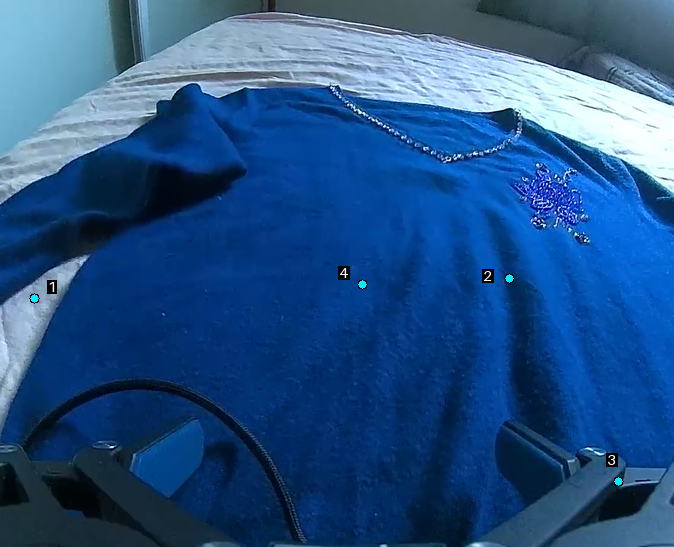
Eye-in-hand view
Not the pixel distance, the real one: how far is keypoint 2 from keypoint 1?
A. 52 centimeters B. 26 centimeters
B

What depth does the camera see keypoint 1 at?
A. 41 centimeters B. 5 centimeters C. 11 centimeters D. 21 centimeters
D

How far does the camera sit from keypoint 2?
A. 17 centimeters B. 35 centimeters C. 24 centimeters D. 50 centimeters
C

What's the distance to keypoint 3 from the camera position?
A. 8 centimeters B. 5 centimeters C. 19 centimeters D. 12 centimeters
A

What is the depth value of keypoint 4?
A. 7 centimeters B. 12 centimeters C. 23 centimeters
C

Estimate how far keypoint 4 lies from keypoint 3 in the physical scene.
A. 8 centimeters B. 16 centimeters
B

